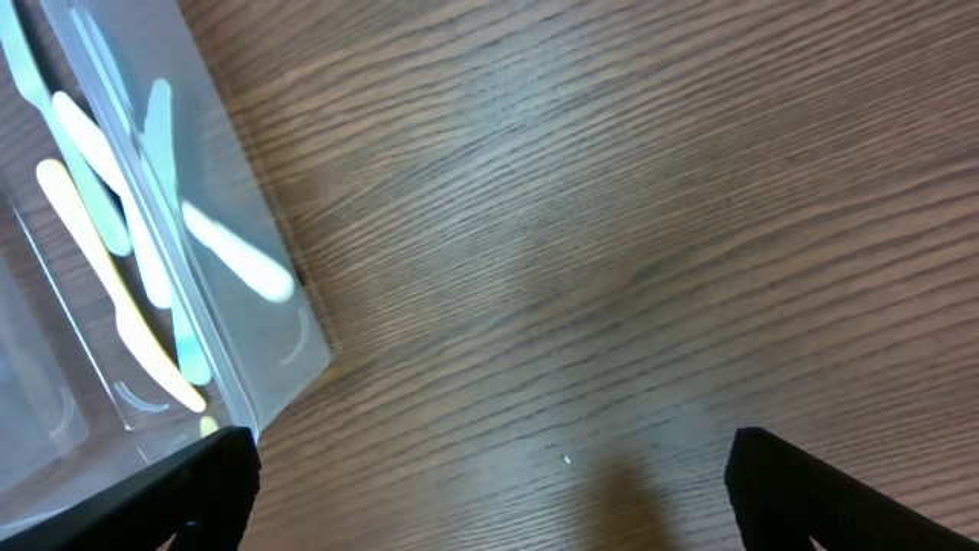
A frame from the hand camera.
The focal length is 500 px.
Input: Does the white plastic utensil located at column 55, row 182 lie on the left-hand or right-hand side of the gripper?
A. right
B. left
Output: B. left
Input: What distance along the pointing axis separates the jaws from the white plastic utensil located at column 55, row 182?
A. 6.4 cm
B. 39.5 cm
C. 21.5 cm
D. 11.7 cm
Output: C. 21.5 cm
